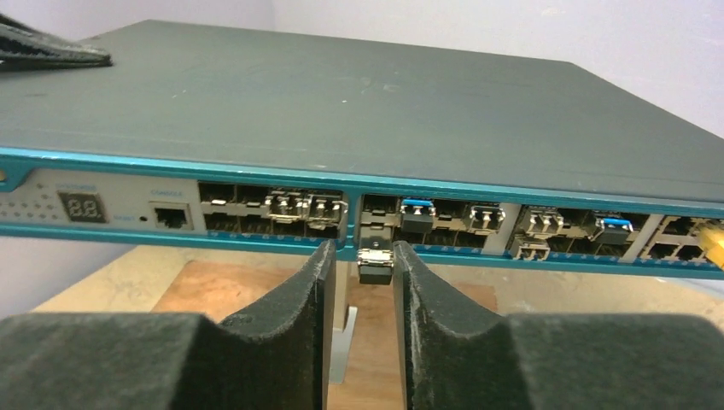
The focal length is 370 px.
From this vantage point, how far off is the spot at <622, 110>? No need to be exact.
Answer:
The spot at <622, 110> sits about 25 cm away.
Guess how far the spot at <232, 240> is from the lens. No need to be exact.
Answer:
Approximately 16 cm.
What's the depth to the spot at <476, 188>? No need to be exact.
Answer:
14 cm or so.
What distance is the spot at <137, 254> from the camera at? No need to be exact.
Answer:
Approximately 58 cm.
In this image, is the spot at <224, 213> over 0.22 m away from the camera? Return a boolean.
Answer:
False
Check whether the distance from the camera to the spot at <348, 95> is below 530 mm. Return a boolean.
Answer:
True
